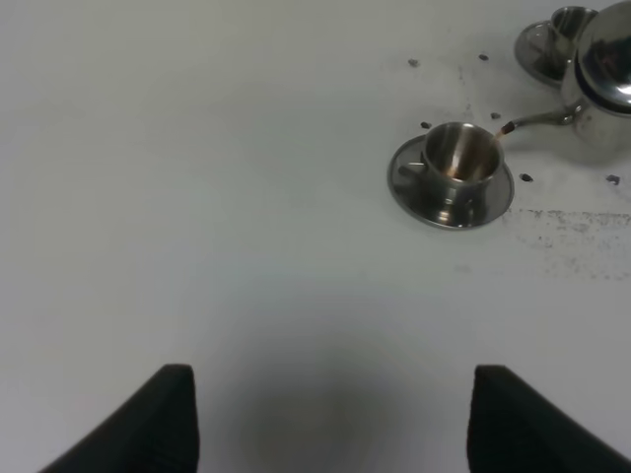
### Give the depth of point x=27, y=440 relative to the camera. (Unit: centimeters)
34.3 centimeters

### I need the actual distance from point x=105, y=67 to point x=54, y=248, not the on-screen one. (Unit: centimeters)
18.4 centimeters

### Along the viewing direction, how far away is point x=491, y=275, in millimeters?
417 millimeters

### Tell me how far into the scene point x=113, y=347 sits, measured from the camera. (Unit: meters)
0.376 meters

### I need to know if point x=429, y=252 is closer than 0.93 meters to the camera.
yep

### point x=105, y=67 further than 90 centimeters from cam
nope

